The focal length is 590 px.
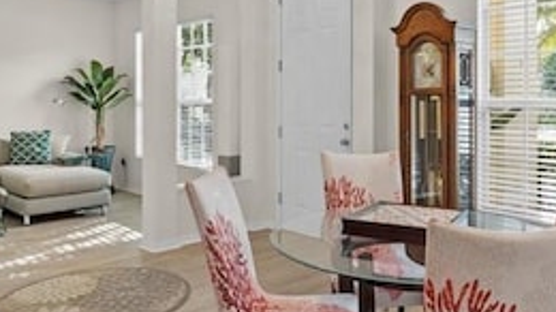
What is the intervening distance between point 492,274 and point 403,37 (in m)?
2.71

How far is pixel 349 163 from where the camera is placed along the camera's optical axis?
10.3 feet

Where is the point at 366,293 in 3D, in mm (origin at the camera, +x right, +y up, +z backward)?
(318, -473, -2086)

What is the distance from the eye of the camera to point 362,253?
2.22 m

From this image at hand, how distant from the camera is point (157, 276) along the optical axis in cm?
431

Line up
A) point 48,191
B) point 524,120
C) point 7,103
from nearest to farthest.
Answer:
point 524,120 < point 48,191 < point 7,103

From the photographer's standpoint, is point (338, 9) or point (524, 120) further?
point (338, 9)

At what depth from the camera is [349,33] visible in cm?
457

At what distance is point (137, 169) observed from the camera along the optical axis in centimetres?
827

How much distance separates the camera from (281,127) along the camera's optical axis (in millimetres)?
5417

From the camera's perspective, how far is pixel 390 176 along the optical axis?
317cm

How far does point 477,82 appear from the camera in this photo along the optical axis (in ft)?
12.7

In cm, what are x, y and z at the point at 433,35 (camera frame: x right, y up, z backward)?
(103, 81, -374)

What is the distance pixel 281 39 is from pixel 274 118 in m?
0.76

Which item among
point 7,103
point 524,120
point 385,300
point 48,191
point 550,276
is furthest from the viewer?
point 7,103

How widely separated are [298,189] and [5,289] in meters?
2.36

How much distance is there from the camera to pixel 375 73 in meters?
4.39

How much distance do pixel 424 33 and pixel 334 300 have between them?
2086 millimetres

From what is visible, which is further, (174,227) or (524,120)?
(174,227)

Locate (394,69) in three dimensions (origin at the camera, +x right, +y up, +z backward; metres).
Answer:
(0.90, 0.67, -4.36)

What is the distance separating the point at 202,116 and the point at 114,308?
3.37 meters

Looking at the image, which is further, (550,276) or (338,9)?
(338,9)

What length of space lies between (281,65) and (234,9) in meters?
1.27
